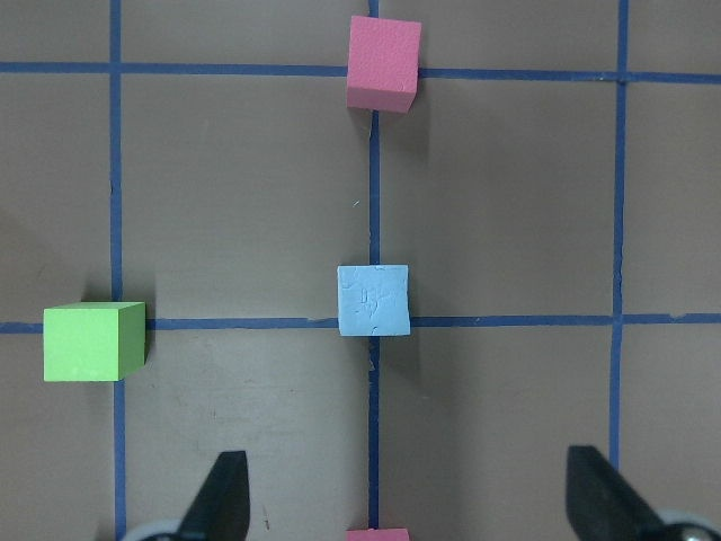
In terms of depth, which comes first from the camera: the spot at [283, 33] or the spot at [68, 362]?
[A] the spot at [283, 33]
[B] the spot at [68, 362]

B

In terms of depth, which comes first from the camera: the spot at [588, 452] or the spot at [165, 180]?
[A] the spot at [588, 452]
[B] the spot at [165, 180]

A

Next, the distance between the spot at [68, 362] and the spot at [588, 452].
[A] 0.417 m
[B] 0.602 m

A

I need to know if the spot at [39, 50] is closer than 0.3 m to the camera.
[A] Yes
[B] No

B

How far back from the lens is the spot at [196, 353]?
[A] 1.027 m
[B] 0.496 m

B

